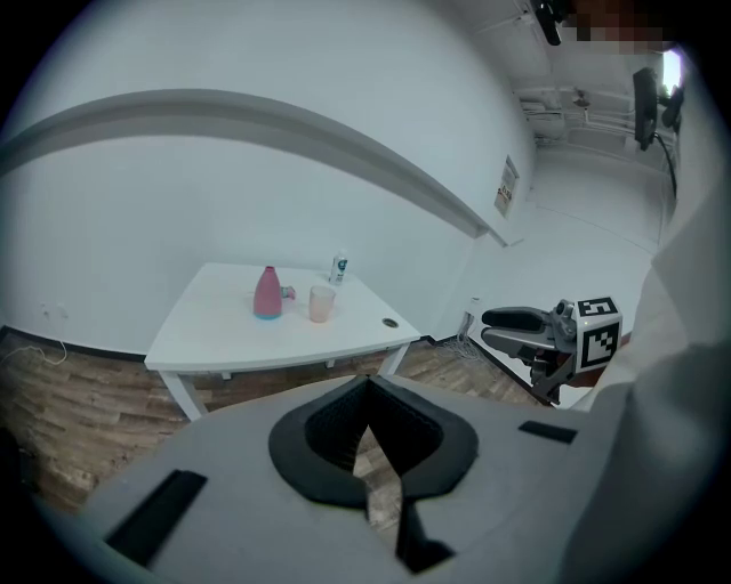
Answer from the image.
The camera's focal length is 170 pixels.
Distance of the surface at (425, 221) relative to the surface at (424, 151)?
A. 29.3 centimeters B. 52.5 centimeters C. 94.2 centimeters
B
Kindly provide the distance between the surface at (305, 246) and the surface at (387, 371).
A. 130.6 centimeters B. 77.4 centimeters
B
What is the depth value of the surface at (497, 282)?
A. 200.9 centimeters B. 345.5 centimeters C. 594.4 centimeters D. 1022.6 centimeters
A
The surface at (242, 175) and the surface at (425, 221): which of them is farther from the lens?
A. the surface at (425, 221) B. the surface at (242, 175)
A
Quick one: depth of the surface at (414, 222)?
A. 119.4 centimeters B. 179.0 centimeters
A
